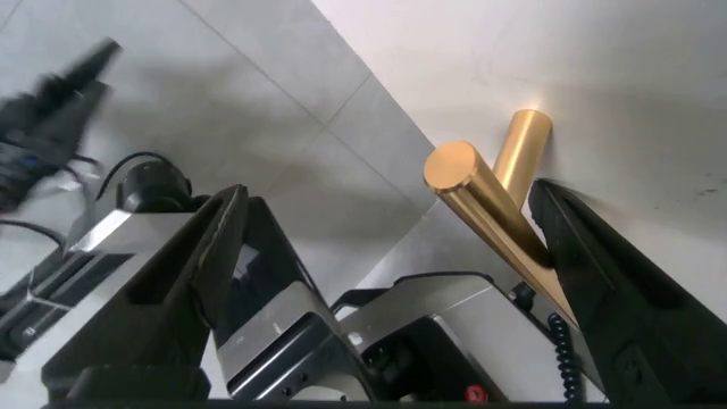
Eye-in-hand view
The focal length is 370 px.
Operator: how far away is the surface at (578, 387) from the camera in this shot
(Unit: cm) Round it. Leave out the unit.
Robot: 57
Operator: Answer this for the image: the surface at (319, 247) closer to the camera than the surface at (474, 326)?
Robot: No
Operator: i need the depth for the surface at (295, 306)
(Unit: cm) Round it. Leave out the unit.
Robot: 49
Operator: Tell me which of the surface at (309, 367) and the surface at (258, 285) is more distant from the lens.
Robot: surface at (258, 285)
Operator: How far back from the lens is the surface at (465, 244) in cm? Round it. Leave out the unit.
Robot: 81
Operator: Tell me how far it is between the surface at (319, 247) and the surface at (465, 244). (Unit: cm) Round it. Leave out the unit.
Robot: 32
